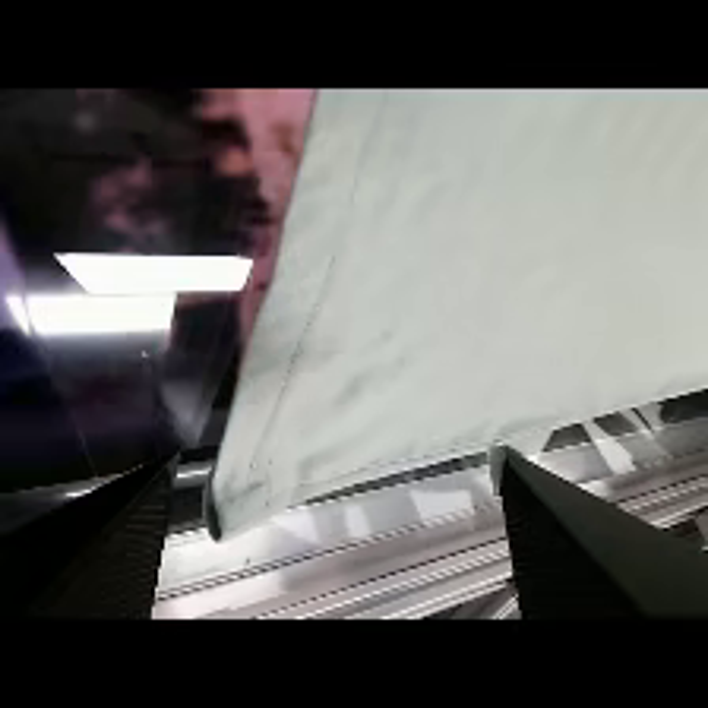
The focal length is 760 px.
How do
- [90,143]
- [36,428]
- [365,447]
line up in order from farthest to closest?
[365,447]
[36,428]
[90,143]

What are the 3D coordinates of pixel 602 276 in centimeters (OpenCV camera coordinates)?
(8.6, -2.9, 24.1)

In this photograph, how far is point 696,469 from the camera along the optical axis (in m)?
0.478

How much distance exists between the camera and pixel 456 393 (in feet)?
0.844

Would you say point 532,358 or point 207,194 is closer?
point 207,194

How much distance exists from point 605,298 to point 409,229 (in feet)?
0.336

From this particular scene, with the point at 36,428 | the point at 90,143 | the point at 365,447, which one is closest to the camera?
the point at 90,143

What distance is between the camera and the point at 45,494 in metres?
0.201

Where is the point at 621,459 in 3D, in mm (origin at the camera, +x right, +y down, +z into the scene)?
(151, 49, 394)

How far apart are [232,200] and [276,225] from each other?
0.014m

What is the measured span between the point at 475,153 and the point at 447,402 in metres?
0.106

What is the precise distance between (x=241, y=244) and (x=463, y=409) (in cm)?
13.0

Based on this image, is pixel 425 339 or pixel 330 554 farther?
pixel 330 554

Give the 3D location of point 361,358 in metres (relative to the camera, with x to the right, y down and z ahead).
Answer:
(0.009, -0.002, 0.215)

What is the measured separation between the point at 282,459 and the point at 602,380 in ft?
0.463

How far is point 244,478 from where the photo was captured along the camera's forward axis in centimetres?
23.8

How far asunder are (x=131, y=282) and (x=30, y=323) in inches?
0.86

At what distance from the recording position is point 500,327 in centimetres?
23.6

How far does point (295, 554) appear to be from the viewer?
0.302m

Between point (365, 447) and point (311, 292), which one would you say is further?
point (365, 447)

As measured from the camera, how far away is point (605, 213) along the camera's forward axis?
214 millimetres

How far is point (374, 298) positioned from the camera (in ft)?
0.645

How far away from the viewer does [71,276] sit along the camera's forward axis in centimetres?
15.0
